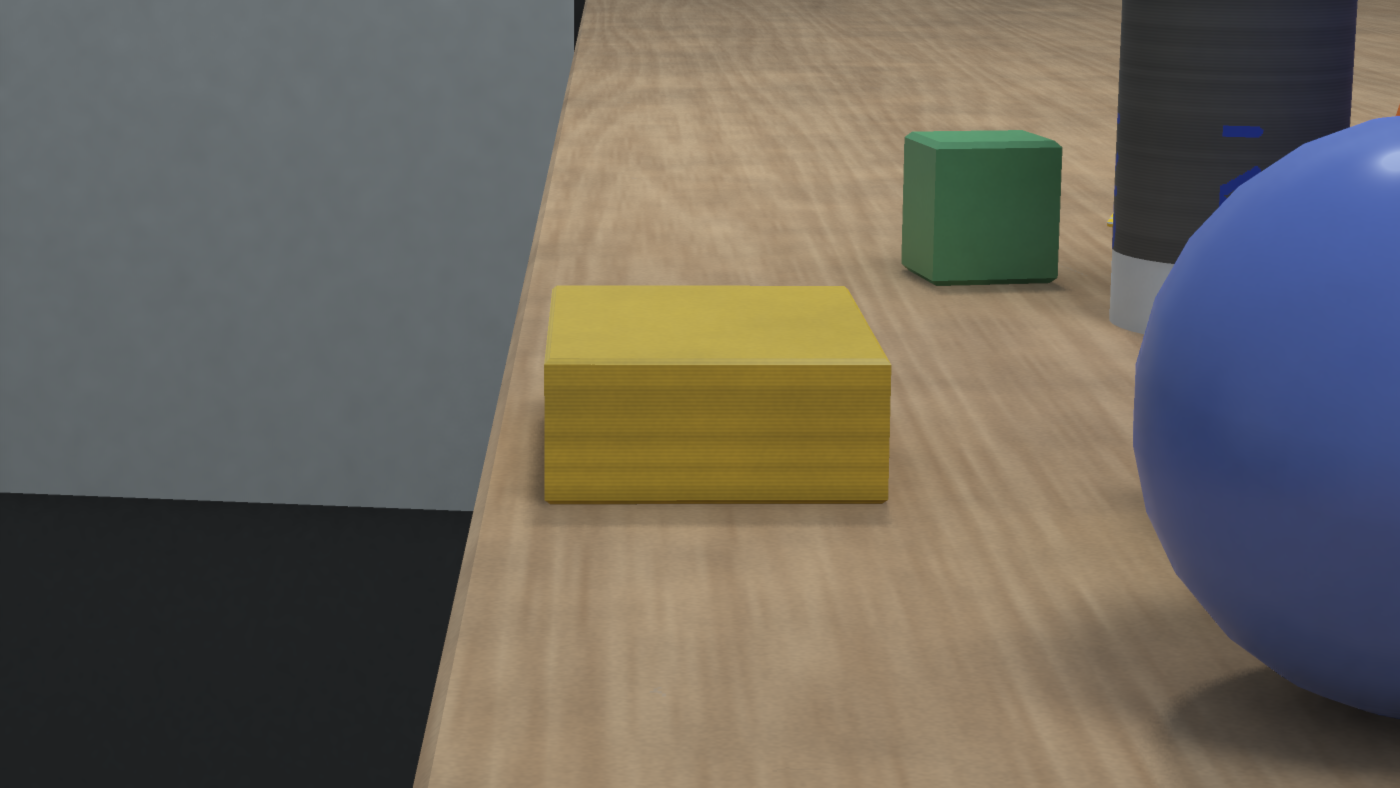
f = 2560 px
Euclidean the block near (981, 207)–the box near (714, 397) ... 20.7cm
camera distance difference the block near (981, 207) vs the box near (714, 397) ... 19.4cm
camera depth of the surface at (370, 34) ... 342.4cm
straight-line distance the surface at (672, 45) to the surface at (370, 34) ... 220.4cm
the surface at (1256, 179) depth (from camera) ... 27.9cm
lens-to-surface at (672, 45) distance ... 128.3cm
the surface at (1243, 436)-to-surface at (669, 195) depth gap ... 45.6cm
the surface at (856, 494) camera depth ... 37.6cm
